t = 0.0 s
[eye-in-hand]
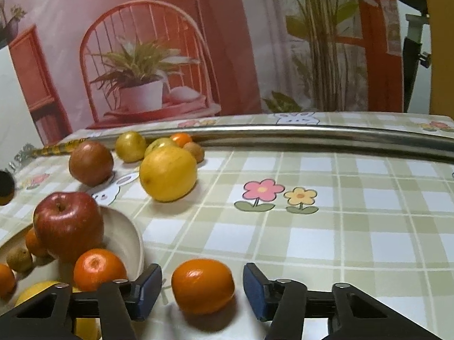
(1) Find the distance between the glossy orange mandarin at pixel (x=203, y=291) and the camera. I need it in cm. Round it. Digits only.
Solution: 13
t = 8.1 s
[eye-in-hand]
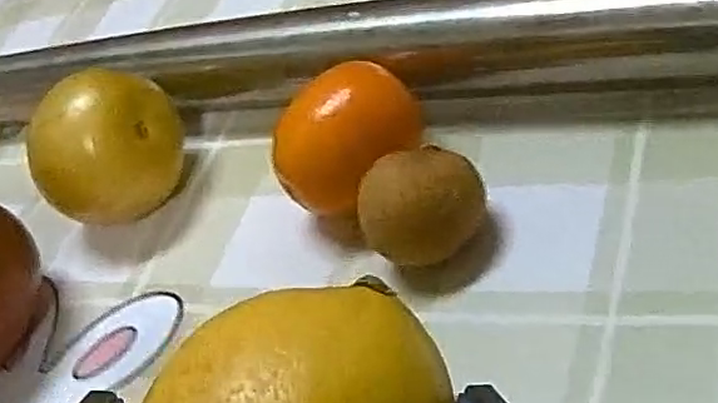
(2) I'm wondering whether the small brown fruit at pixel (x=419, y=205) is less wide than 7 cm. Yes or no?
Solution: Yes.
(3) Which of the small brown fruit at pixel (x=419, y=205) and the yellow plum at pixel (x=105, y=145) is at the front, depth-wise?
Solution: small brown fruit
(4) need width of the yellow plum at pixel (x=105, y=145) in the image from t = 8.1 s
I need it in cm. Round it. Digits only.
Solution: 5
